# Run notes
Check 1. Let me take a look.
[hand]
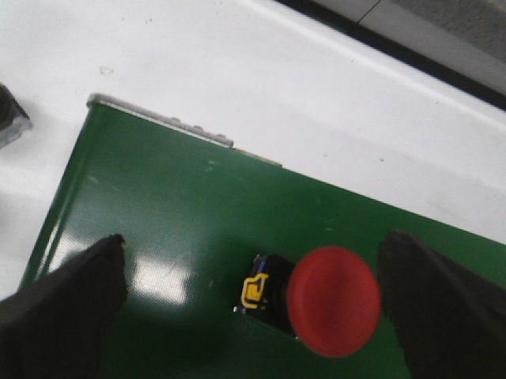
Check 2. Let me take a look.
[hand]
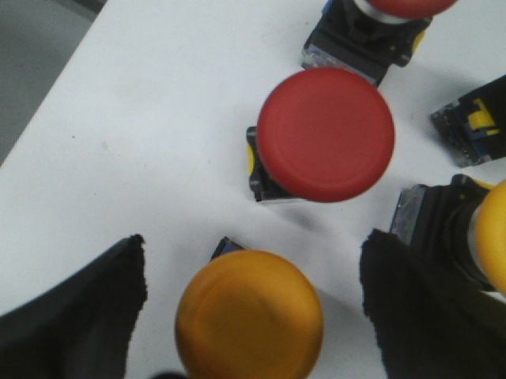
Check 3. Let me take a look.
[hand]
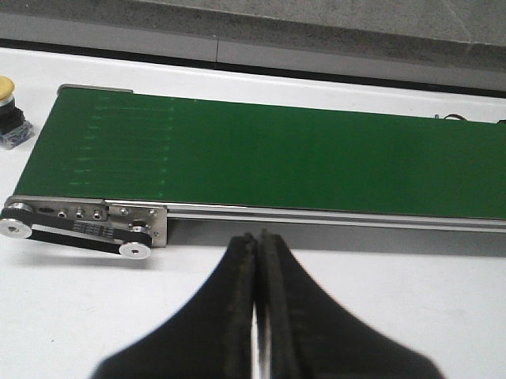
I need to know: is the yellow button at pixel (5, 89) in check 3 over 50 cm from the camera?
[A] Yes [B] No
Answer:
[B] No
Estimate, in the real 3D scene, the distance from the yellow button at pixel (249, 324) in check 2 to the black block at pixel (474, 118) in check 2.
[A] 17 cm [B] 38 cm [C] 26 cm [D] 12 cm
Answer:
[D] 12 cm
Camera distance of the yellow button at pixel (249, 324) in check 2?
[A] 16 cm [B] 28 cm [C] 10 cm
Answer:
[C] 10 cm
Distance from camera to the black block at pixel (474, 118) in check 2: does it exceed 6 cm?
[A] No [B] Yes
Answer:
[B] Yes
